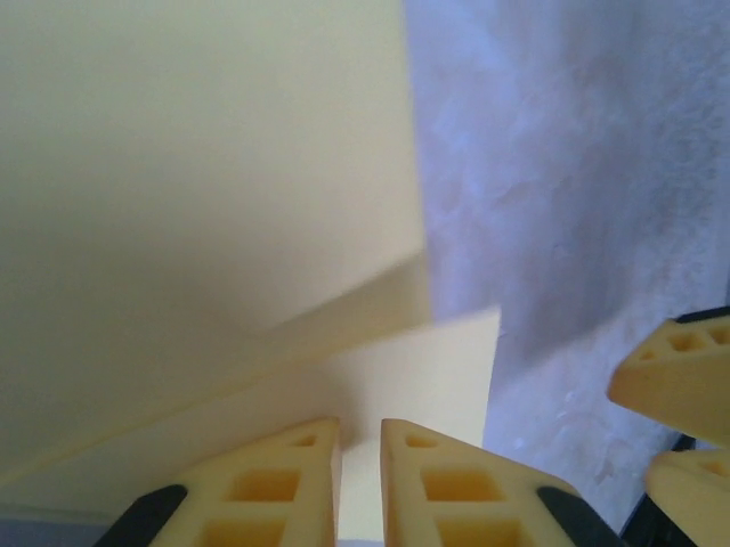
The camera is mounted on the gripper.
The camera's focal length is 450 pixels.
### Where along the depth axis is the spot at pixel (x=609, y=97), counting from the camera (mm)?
194mm

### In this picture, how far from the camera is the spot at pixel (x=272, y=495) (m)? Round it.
0.07m

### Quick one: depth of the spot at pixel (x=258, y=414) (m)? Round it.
0.09m

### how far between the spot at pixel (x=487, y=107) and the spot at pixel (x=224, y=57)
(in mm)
84mm

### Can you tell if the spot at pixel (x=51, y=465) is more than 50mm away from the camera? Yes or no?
yes

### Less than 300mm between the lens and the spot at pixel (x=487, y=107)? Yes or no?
yes

